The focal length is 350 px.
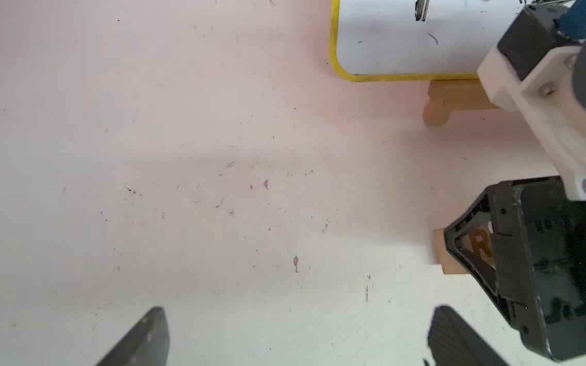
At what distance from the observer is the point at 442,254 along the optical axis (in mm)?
275

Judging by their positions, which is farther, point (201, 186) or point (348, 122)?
point (348, 122)

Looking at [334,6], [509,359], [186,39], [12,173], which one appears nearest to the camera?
[334,6]

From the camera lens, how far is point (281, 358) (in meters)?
0.252

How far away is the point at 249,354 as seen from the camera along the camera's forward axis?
25.2 centimetres

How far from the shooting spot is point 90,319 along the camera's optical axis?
25.5cm

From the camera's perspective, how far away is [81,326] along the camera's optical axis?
25.4cm

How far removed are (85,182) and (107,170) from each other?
0.058ft

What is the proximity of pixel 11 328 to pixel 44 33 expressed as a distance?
0.247 m

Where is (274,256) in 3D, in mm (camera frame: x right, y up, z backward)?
(-14, -50, -272)

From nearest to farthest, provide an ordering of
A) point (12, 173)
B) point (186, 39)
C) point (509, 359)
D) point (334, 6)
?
point (334, 6), point (509, 359), point (12, 173), point (186, 39)

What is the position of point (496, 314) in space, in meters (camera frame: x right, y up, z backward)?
(0.149, -0.088, -0.265)

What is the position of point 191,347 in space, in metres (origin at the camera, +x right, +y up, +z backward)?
(-0.068, -0.101, -0.252)

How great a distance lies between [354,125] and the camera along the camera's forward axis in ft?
1.019

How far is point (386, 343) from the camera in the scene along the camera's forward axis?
257 millimetres

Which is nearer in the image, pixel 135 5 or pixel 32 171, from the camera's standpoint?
pixel 32 171

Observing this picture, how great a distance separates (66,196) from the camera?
28.1 cm

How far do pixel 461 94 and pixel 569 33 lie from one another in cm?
10.3

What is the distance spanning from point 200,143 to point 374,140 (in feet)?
0.502

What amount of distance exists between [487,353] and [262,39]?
1.039ft

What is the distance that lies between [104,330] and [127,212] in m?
0.076

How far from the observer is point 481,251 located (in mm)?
222
